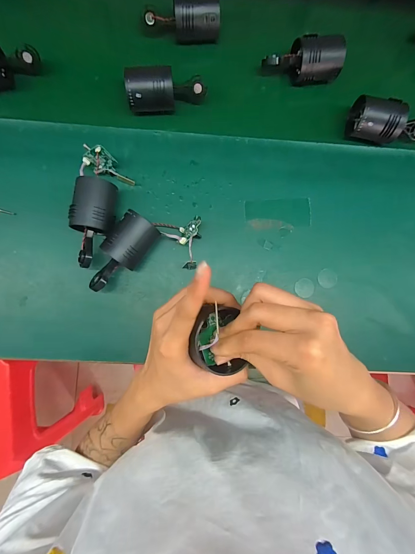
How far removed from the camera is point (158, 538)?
19.3 cm

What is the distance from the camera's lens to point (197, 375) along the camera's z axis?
0.238 m

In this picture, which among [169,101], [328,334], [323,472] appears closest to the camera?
[328,334]

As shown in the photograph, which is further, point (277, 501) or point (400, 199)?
point (400, 199)

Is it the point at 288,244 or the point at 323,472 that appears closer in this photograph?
the point at 323,472

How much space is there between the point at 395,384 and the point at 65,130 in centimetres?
148.4

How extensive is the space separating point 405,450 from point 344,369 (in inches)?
7.39

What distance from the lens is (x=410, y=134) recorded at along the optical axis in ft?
1.451

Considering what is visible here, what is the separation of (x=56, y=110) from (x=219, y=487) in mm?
851

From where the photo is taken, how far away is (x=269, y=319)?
19.8cm

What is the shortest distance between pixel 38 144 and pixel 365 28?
0.922 metres

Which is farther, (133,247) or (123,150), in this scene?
(123,150)

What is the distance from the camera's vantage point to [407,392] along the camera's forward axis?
120.9cm

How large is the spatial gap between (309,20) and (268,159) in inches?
27.91

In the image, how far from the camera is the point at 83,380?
111.3 cm

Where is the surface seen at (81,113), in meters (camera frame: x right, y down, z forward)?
(-0.322, -0.418, 0.723)

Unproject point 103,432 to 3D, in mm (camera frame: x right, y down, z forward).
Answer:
(-119, 178, 324)

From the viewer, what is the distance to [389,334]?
0.430m

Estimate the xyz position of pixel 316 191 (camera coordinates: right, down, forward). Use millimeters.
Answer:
(169, -132, 437)

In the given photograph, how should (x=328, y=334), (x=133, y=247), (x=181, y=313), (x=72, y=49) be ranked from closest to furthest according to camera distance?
(x=328, y=334) < (x=181, y=313) < (x=133, y=247) < (x=72, y=49)

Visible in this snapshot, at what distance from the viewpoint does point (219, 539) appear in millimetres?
192

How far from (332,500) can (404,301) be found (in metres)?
0.327

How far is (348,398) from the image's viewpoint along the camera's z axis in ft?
0.702
